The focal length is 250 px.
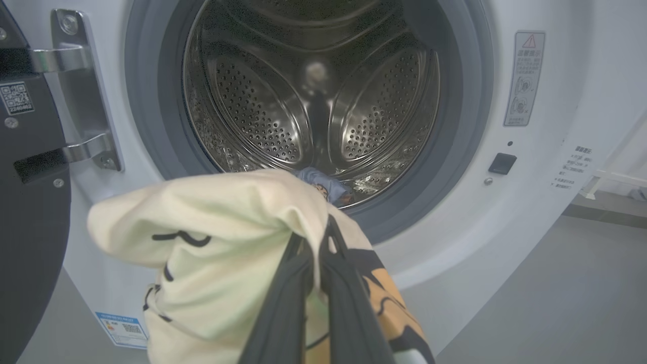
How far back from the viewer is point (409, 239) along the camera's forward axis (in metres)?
0.311

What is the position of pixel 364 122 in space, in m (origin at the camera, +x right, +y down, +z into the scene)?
(0.092, -0.120, 0.540)

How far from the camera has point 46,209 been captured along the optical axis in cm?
19.1

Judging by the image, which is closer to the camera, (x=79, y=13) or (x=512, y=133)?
(x=79, y=13)

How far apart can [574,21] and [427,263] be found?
0.923 feet

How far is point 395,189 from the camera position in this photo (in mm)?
317

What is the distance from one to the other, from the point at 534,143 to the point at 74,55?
1.360ft

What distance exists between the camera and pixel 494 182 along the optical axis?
0.874 ft

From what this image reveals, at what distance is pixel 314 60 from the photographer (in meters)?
0.454

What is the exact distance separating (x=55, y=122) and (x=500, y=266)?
48.5cm

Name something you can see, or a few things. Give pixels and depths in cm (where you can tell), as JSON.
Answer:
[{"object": "warning sticker", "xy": [525, 76], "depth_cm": 20.8}, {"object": "washing machine door", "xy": [30, 228]}, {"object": "blue label", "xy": [122, 324], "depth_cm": 37.2}, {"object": "steel drum", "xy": [313, 91], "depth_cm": 48.8}, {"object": "cream garment", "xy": [217, 228]}, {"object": "steel hinge", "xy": [76, 91], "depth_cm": 19.9}]

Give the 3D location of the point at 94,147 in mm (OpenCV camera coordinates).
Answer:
(-209, -28, 218)

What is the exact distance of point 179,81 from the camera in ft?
0.816

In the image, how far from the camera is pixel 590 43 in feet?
0.597

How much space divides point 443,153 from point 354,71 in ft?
0.946

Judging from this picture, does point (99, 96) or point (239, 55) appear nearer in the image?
point (99, 96)

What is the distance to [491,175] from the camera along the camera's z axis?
0.858 ft

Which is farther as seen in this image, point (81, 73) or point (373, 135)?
point (373, 135)
